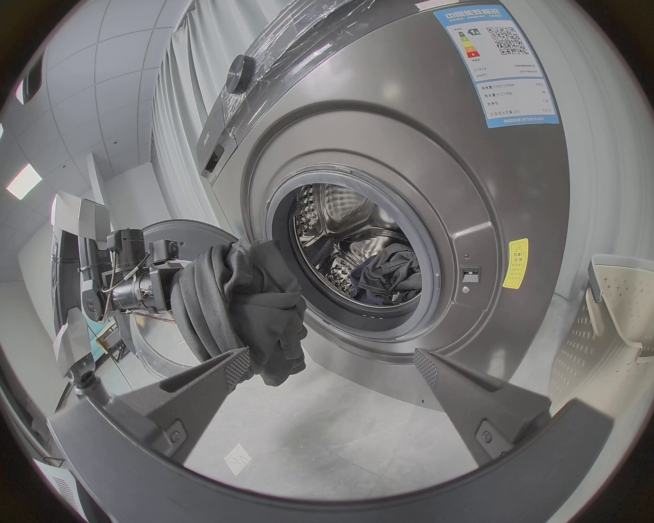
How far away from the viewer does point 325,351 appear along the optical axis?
0.51m

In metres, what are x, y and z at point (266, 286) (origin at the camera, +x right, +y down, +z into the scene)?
(-0.073, 0.030, 0.203)

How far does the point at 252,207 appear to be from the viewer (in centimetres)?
33.5

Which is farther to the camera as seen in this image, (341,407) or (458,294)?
(341,407)

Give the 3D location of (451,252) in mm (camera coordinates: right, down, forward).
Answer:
(130, -9, 163)

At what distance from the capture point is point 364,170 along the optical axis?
0.17 meters

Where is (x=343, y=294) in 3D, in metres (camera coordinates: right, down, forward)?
(0.040, 0.084, 0.441)

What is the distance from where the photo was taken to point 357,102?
13.0cm

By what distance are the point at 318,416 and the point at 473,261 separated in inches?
24.62

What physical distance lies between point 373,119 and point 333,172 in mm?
73

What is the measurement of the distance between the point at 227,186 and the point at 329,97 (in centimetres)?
30.0

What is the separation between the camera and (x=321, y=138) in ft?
0.58

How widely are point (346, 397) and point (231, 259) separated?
58.3 cm

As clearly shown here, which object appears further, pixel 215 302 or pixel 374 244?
pixel 374 244

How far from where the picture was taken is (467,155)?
10.6cm

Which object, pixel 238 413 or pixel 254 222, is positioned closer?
pixel 254 222

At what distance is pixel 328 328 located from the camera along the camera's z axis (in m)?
0.42

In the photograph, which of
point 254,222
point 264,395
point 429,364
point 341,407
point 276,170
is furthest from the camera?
point 264,395

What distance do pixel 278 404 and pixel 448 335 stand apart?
65.7 cm

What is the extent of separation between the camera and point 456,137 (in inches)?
4.07

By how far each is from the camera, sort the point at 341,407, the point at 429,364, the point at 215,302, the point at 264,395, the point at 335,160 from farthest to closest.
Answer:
the point at 264,395
the point at 341,407
the point at 335,160
the point at 215,302
the point at 429,364

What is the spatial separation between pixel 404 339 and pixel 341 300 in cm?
18.7

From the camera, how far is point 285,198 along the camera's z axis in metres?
0.27
